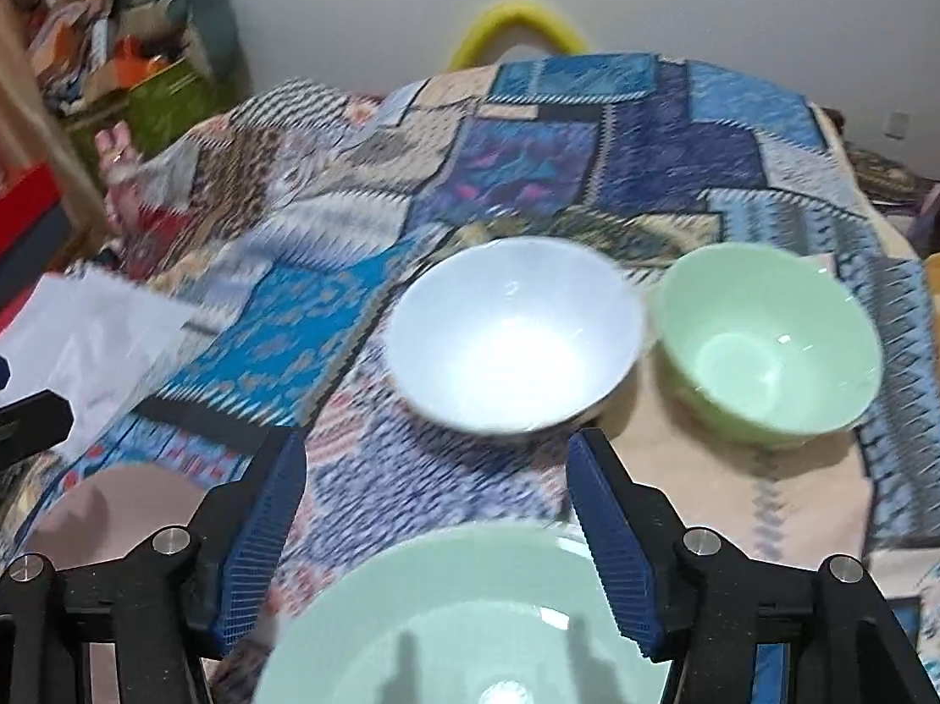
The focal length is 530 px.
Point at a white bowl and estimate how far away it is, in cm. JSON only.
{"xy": [516, 333], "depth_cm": 31.8}
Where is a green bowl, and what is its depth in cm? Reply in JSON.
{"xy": [770, 333], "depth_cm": 27.5}
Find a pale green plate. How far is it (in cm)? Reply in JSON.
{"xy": [456, 690], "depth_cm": 17.1}
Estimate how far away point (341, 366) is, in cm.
34.2
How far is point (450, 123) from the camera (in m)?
0.699
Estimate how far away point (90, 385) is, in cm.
57.8
